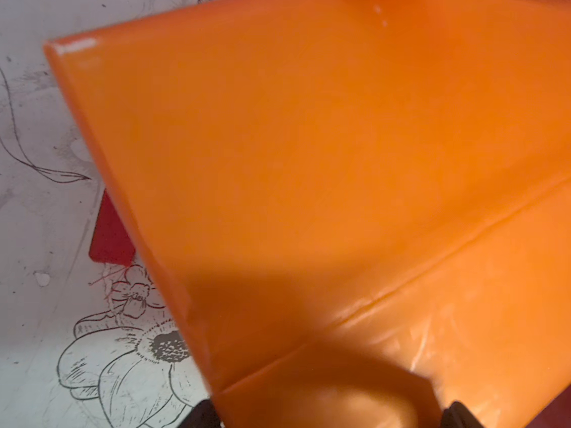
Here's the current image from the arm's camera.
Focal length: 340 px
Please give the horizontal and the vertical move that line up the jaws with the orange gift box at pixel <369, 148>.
Correction is 0.4 in right and 2.6 in up.
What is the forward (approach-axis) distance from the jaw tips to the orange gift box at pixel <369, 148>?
Roughly 1.1 in.
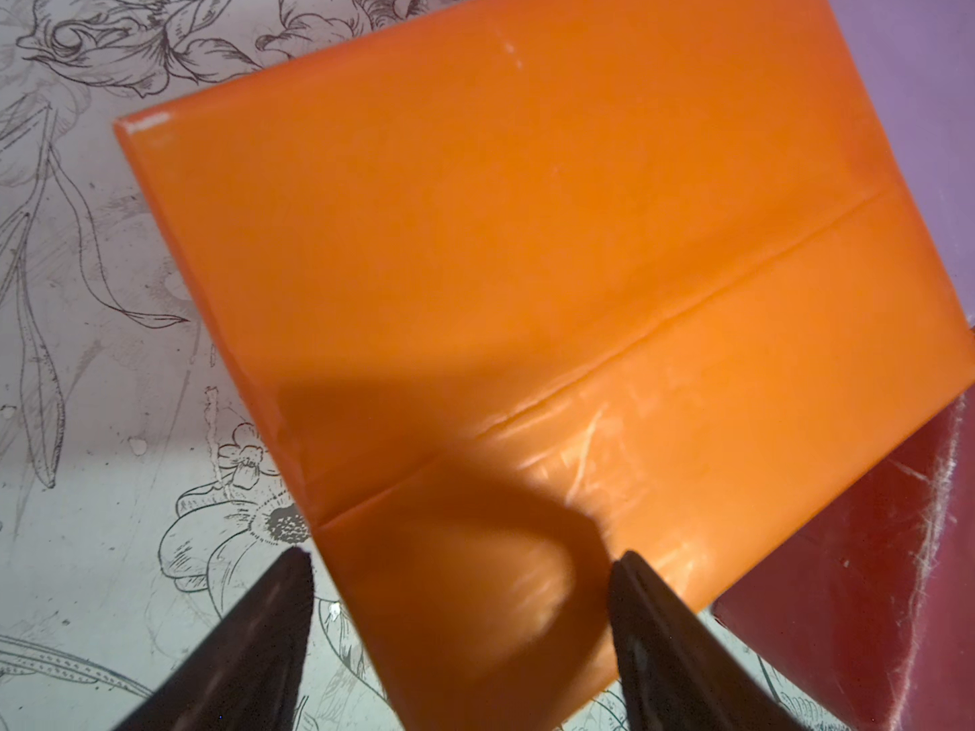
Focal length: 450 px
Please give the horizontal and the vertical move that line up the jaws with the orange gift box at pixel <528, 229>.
Correction is 0.5 in right and 2.4 in up.
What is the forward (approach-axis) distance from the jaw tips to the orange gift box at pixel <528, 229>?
Roughly 1.2 in.
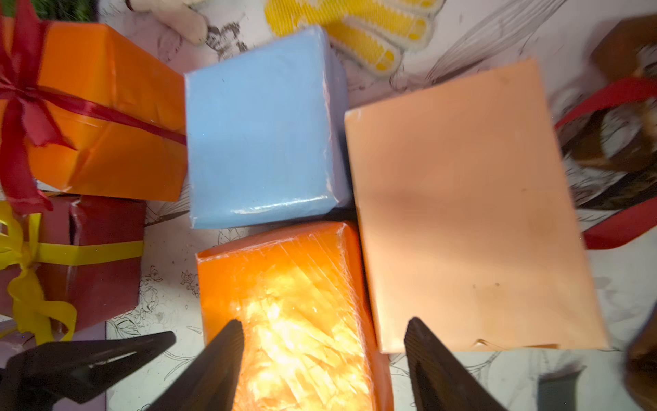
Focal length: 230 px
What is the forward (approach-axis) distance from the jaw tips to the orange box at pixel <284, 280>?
Roughly 2.5 in.
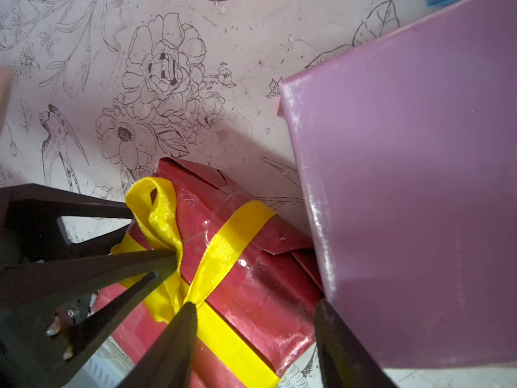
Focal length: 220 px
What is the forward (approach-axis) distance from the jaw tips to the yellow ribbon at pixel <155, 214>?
Roughly 1.9 in.
